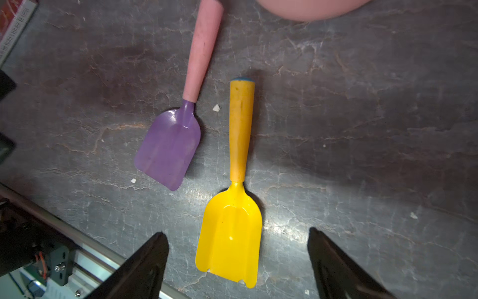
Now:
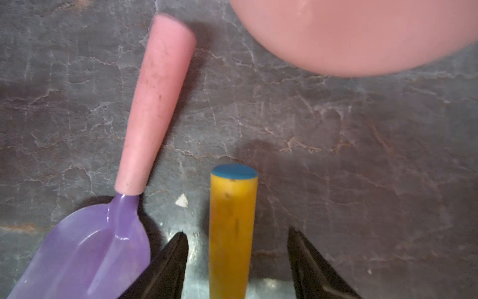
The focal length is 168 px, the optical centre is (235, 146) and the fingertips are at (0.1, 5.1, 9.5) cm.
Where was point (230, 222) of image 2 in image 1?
[238, 103]
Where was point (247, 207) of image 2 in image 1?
[247, 96]
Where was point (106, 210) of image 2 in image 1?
[177, 112]
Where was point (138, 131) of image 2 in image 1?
[193, 64]
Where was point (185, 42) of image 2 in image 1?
[217, 10]
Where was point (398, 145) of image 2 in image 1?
[353, 66]
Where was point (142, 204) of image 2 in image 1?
[195, 110]
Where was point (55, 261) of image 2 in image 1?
[155, 136]
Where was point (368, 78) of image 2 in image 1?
[335, 18]
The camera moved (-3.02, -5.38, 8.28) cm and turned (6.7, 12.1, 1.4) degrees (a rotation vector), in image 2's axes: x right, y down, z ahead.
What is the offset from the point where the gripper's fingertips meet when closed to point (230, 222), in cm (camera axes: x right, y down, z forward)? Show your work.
Same point in image 1: (238, 103)
Lens distortion: small, but non-square pixels can throw off triangulation
Depth by eye ~ 8.4 cm
Right of the camera ~ -0.3 cm
Down from the camera ~ 3.5 cm
Offset = (right, down, depth) - fingertips = (-0.3, 3.5, 8.4) - (0.1, 5.1, 9.5) = (-0.4, -1.6, -1.1) cm
Between the fingers? no
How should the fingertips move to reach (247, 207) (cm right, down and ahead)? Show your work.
Same point in image 1: (247, 96)
Lens distortion: small, but non-square pixels can throw off triangulation
Depth by eye ~ 8.5 cm
Right of the camera ~ 0.6 cm
Down from the camera ~ 2.9 cm
Offset = (right, down, depth) - fingertips = (0.6, 2.9, 8.5) - (0.1, 5.1, 9.5) = (0.5, -2.2, -1.0) cm
Between the fingers? no
